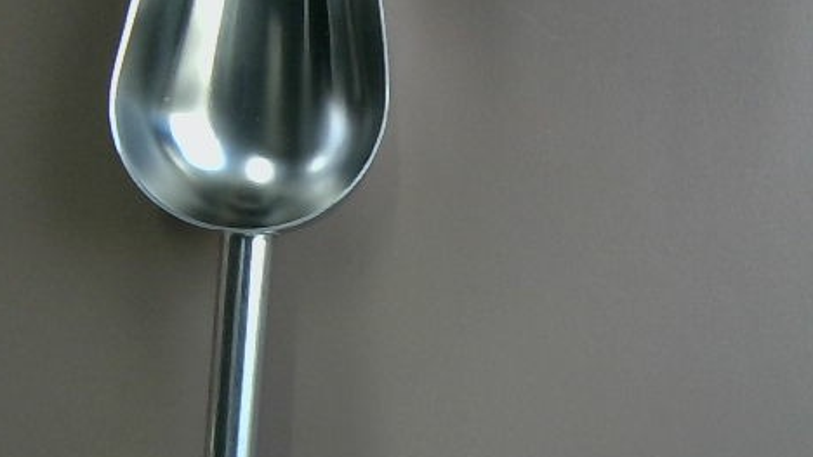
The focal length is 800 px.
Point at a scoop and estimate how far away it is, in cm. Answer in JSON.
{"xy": [252, 84], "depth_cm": 29.7}
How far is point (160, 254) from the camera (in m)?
0.33
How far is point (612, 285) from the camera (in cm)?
33.1
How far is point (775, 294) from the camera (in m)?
0.33
